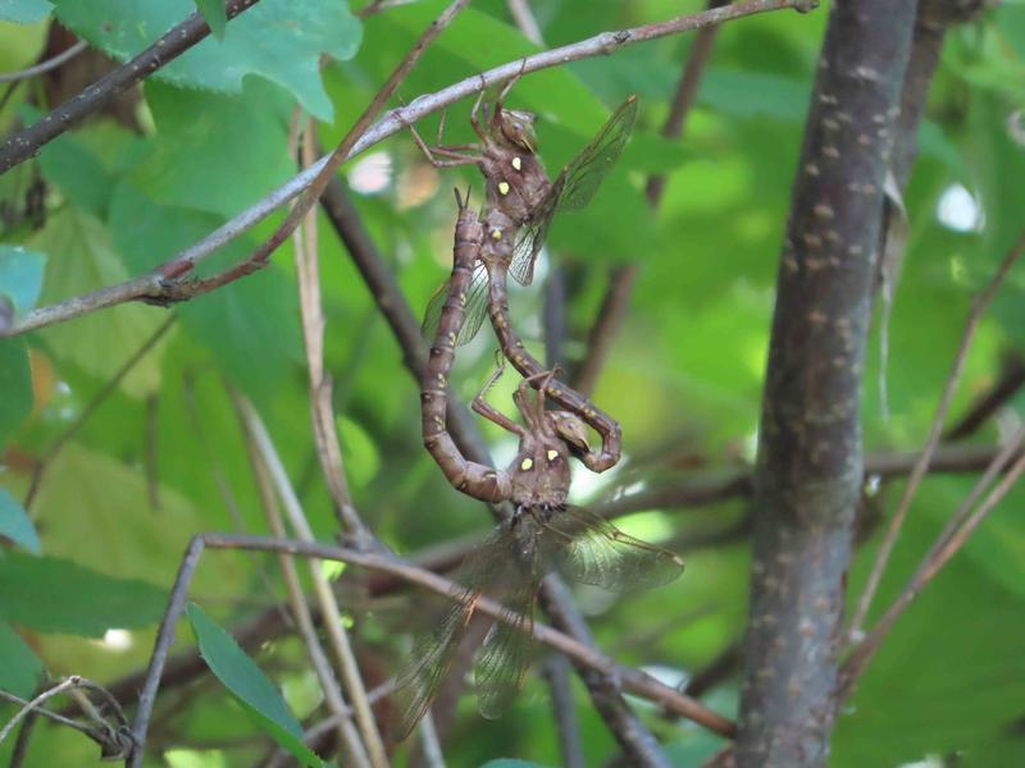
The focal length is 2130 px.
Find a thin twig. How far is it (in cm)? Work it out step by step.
Location: (315, 362)
Edges: (308, 124), (358, 543)
Apparent size = sqrt((358 - 308)**2 + (543 - 124)**2) = 422 px
Actual size ~ 6.3 cm
Distance = focal length * actual size / apparent size = 2130 * 6.3 / 422 = 31.8 cm
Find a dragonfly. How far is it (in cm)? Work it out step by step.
Location: (518, 240)
Edges: (514, 78), (595, 470)
Apparent size = sqrt((595 - 514)**2 + (470 - 78)**2) = 400 px
Actual size ~ 5.7 cm
Distance = focal length * actual size / apparent size = 2130 * 5.7 / 400 = 30.4 cm
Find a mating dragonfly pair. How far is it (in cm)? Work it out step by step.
Location: (538, 437)
Edges: (497, 713), (513, 78)
Apparent size = sqrt((513 - 497)**2 + (713 - 78)**2) = 635 px
Actual size ~ 9.2 cm
Distance = focal length * actual size / apparent size = 2130 * 9.2 / 635 = 30.9 cm
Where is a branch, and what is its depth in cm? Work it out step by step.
Location: (422, 580)
Edges: (176, 580), (729, 723)
Apparent size = sqrt((729 - 176)**2 + (723 - 580)**2) = 571 px
Actual size ~ 8.3 cm
Distance = focal length * actual size / apparent size = 2130 * 8.3 / 571 = 31.0 cm
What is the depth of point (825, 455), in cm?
31.5
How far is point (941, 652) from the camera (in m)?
0.417
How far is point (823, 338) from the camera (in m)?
0.306
